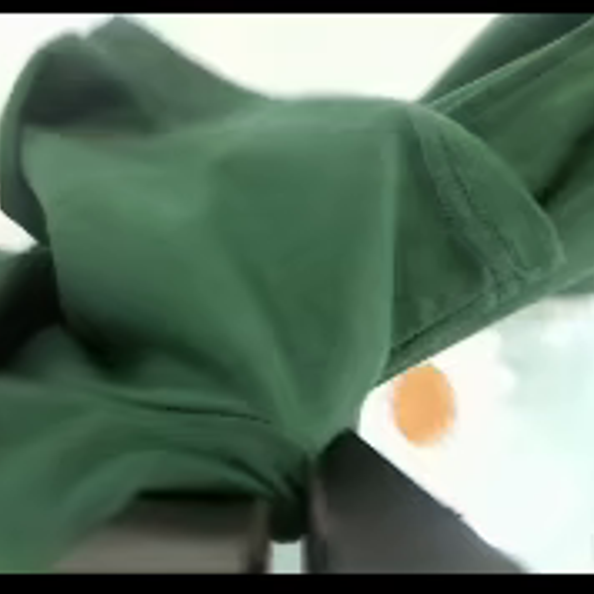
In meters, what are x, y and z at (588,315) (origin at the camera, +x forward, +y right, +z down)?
(0.449, 0.164, 0.010)

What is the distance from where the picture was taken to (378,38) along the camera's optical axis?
1.309ft

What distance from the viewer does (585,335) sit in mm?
445

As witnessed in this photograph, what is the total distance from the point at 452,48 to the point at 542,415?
199 mm

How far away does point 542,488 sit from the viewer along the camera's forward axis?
0.415 m

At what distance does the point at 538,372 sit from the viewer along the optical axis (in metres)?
0.424

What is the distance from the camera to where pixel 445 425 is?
388 mm

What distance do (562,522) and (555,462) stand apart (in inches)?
1.23

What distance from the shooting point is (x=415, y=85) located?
0.407m

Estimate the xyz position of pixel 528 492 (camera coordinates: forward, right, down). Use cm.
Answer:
(41.0, 11.9, 10.1)

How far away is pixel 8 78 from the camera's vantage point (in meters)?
0.308

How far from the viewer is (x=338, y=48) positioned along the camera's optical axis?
1.267 feet

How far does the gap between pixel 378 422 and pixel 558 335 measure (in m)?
0.129

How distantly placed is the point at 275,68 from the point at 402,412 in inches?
6.67

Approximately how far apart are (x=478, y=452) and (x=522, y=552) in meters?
0.058

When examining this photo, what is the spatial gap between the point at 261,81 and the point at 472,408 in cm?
18.7

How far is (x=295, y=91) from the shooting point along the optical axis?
1.203 ft

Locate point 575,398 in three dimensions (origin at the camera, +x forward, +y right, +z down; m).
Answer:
(0.435, 0.152, 0.056)
